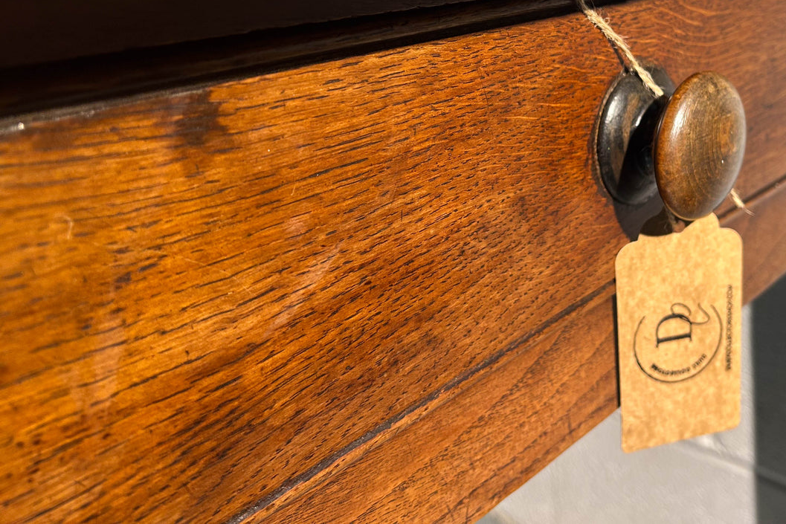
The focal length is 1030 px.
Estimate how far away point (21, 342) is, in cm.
21.2
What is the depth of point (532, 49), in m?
0.29
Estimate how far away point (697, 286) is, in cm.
35.5
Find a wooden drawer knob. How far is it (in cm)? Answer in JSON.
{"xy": [671, 142], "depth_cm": 29.2}
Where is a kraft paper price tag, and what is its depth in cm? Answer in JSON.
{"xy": [680, 334], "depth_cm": 35.3}
